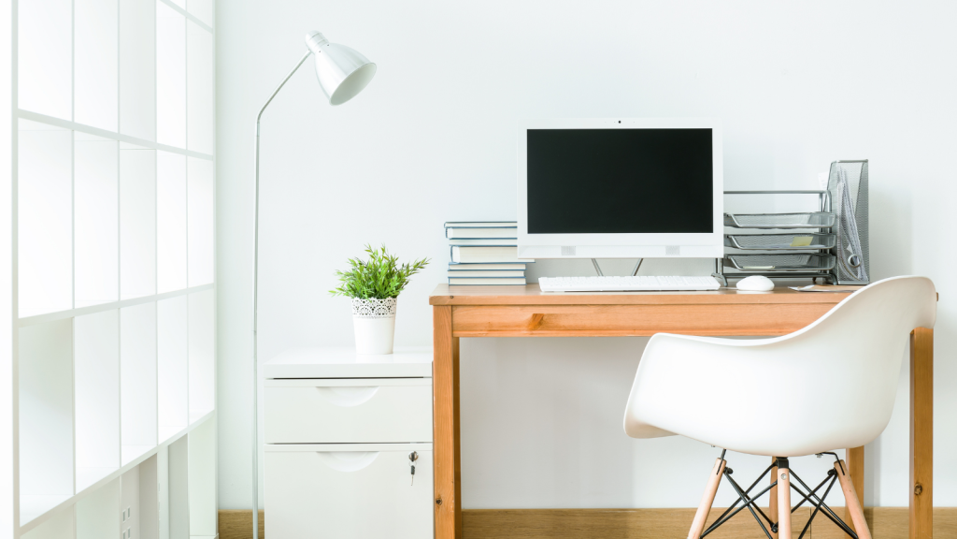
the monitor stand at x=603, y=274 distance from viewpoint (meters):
2.21
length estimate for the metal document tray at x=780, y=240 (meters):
0.30
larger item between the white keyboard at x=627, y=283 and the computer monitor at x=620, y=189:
computer monitor
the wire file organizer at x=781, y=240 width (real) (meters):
0.30
